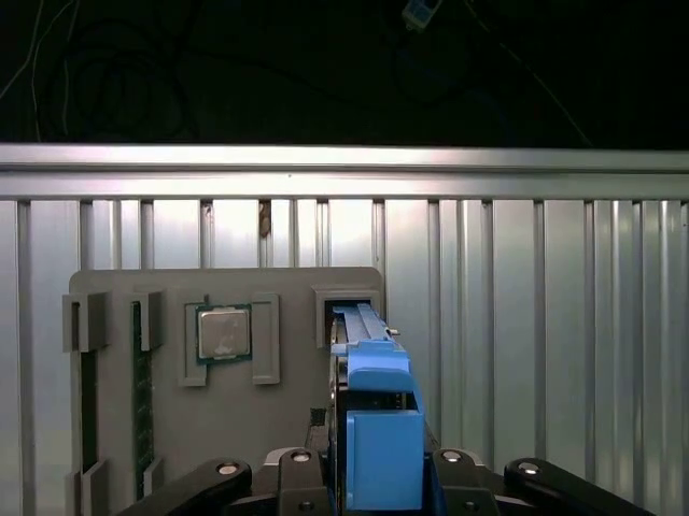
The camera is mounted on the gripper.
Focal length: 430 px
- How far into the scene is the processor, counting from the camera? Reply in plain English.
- The camera is 277 mm from the processor.
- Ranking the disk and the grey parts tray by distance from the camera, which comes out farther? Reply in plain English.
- The grey parts tray is farther.
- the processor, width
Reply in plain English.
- roughly 34 mm
